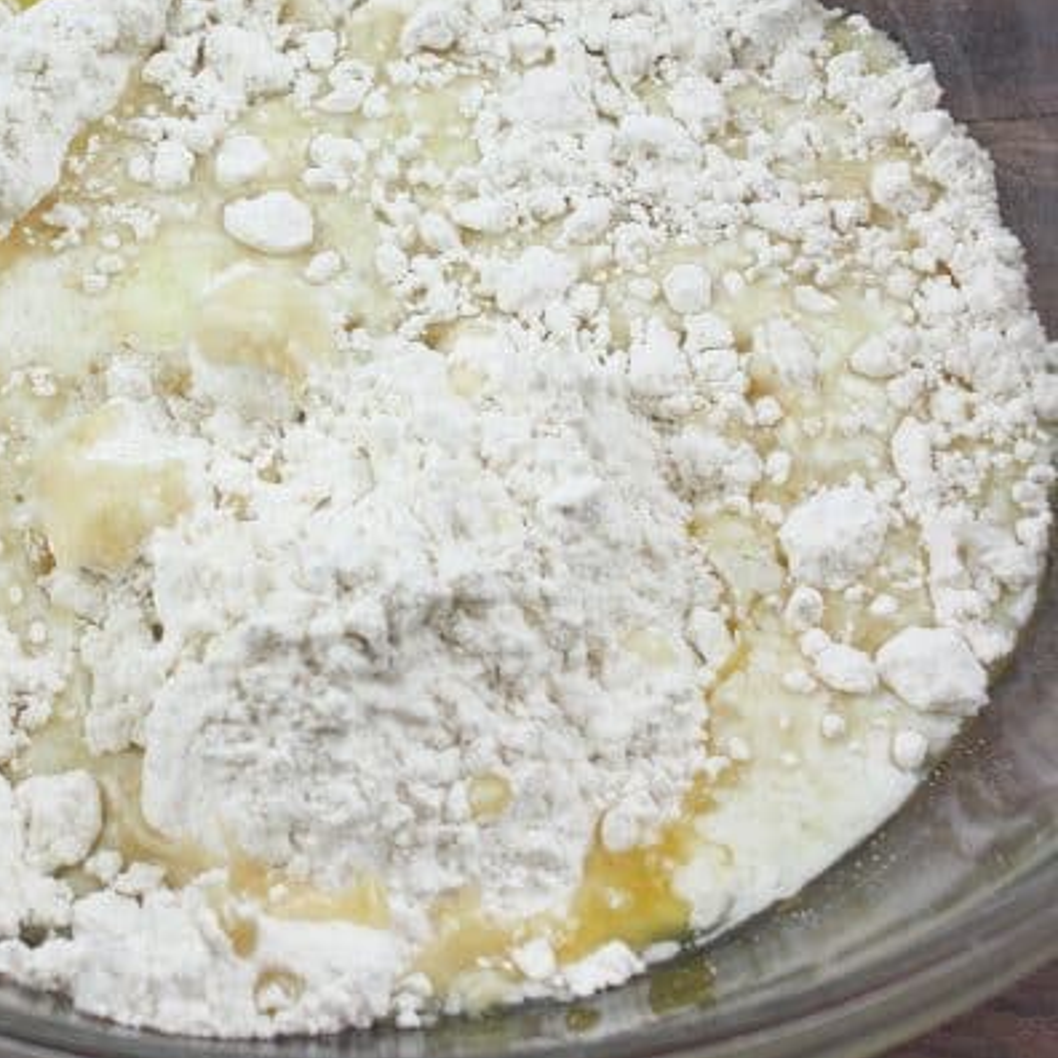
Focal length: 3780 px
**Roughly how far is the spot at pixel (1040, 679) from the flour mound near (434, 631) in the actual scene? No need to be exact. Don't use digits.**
nine centimetres

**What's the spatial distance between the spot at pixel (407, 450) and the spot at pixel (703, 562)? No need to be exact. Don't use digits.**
five centimetres

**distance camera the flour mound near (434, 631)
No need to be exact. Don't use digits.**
fifty centimetres

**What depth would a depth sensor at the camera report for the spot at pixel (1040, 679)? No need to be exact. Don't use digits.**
fifty-three centimetres

